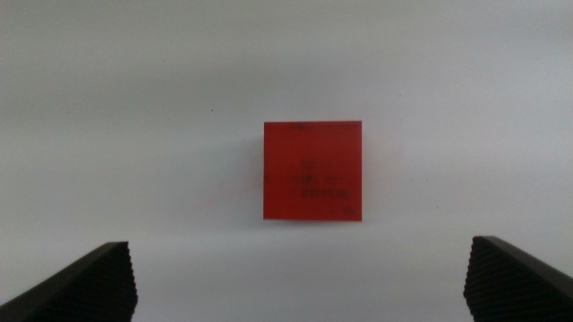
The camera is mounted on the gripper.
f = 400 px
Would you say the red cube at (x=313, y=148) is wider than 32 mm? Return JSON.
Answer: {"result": true}
